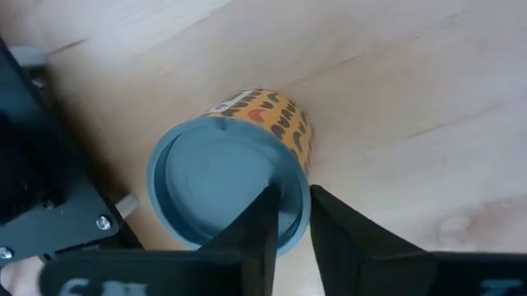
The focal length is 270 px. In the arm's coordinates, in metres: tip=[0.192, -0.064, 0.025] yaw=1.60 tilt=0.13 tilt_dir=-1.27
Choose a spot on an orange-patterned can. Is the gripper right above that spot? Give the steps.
Orange-patterned can: at (235, 181)
Where the gripper would land: (290, 197)
Gap right in the image: about -0.021 m
Gap up in the image: about 0.011 m
Image right, in the arm's axes = (cos(yaw), sin(yaw)) = (cos(1.60), sin(1.60)) = (-0.029, 1.000)
Image up, in the arm's axes = (-sin(yaw), cos(yaw)) = (-1.000, -0.029)
Move = gap right * image right + gap up * image up = -0.021 * (-0.029, 1.000) + 0.011 * (-1.000, -0.029) = (-0.010, -0.021) m
Target = tip + move = (0.192, -0.064) + (-0.010, -0.021) = (0.182, -0.085) m
Distance to move = sqrt((-0.010)^2 + (-0.021)^2) = 0.023 m
Lined up (within 0.02 m)? 0.023 >= 0.02, so no
